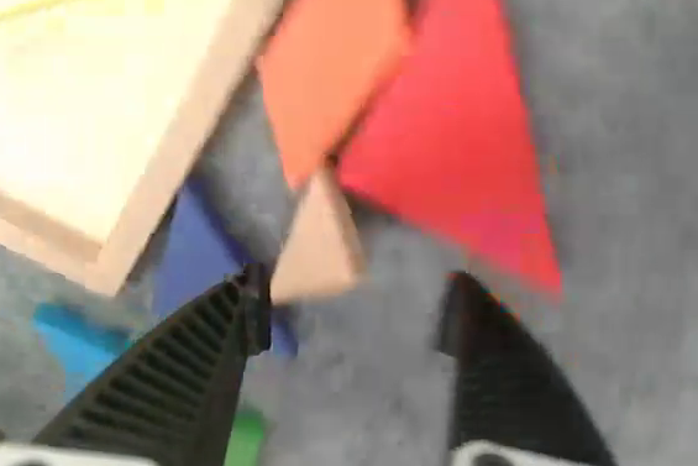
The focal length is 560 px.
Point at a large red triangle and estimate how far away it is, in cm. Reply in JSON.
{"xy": [457, 145], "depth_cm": 14.1}
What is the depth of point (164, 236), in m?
0.173
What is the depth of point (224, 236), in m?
0.166
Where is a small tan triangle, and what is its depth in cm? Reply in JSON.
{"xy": [318, 245], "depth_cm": 15.5}
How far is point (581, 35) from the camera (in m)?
0.135
